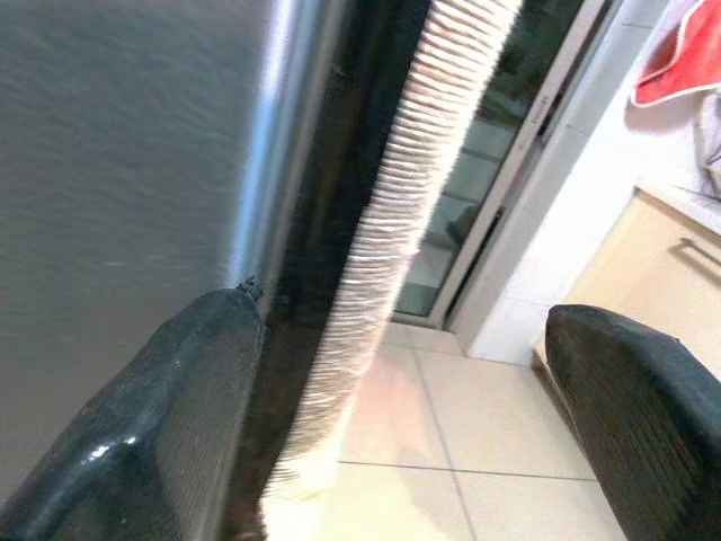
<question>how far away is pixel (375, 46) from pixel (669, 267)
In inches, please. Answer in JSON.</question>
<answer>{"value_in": 43.7}</answer>
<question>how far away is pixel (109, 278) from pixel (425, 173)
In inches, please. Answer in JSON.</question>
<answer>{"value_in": 2.9}</answer>
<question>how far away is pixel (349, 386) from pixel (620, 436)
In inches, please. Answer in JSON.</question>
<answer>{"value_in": 2.8}</answer>
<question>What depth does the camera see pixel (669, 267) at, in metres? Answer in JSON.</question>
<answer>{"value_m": 0.973}</answer>
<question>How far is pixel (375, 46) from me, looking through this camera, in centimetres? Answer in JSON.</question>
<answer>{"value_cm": 8.0}</answer>
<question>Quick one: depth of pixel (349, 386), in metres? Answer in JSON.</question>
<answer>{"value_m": 0.127}</answer>
